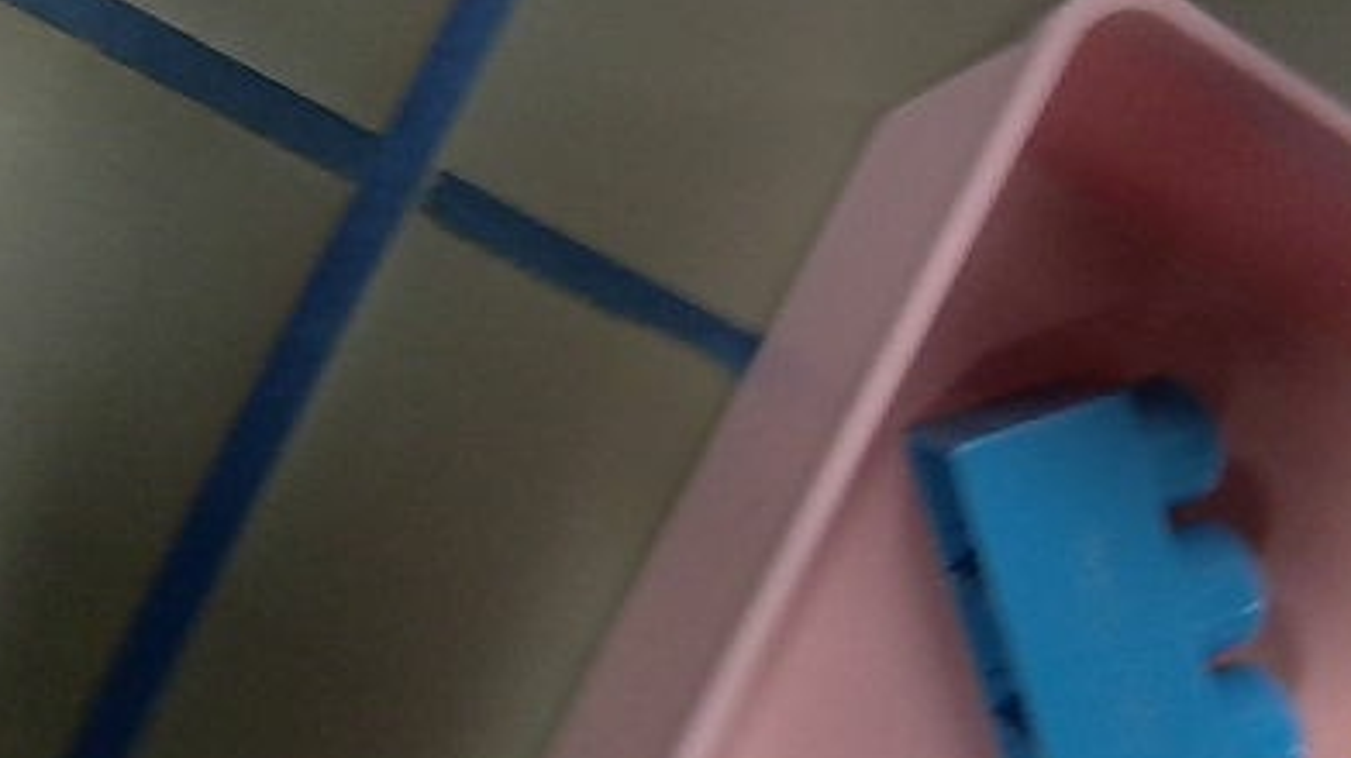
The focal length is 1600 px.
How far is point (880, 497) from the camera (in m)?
0.329
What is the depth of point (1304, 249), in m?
0.304
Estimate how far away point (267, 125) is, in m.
0.296
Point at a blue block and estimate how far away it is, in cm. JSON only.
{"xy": [1101, 611], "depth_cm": 30.6}
